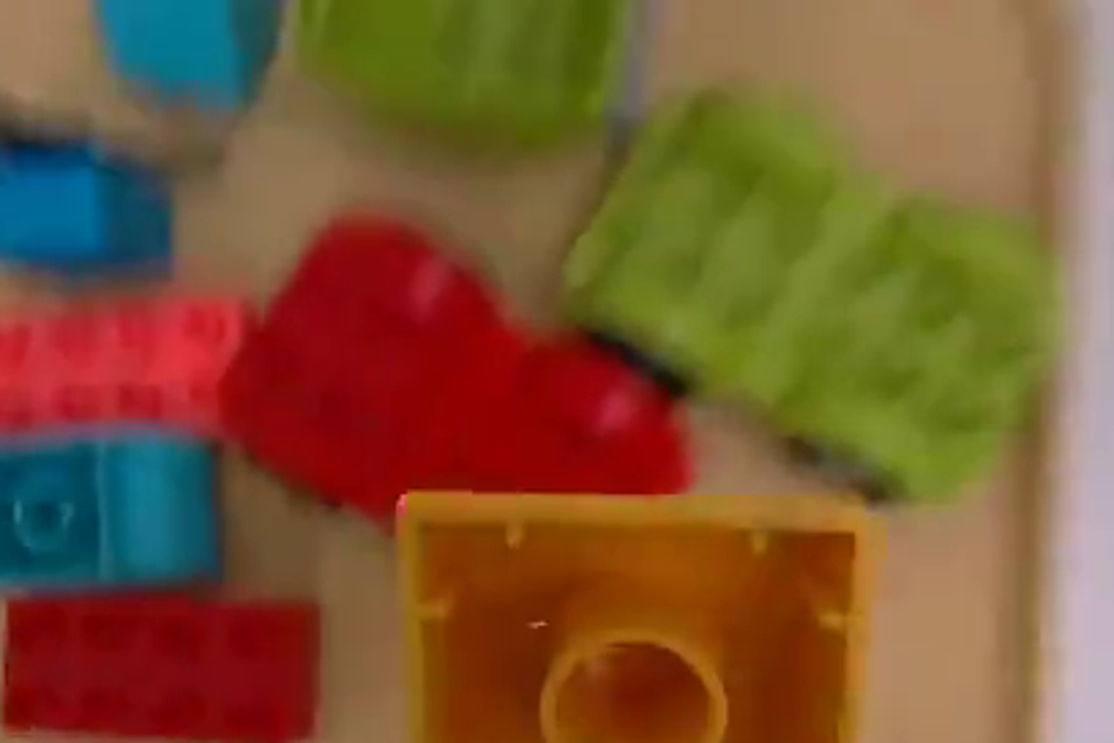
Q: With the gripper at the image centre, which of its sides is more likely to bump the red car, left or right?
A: left
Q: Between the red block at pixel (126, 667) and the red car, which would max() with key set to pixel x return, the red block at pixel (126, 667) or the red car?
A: the red car
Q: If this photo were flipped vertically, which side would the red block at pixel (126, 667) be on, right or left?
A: left
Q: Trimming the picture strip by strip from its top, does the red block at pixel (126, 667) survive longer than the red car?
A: yes
